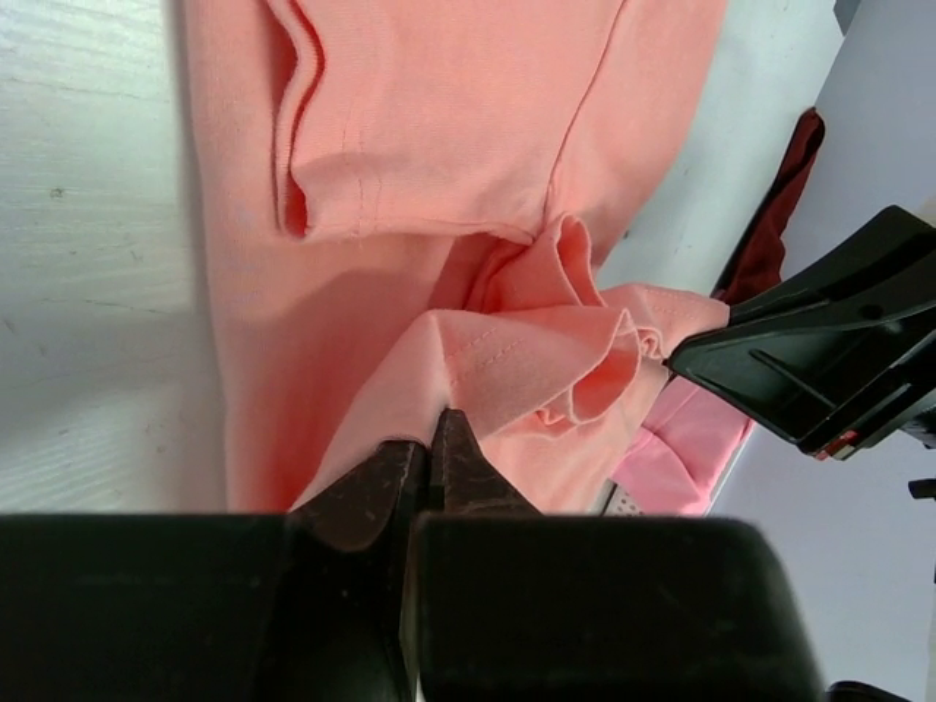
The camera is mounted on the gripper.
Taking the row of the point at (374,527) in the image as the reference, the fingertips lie above it.
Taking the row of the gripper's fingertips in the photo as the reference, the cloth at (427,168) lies above it.
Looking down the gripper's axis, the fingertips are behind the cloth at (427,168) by 5 cm.
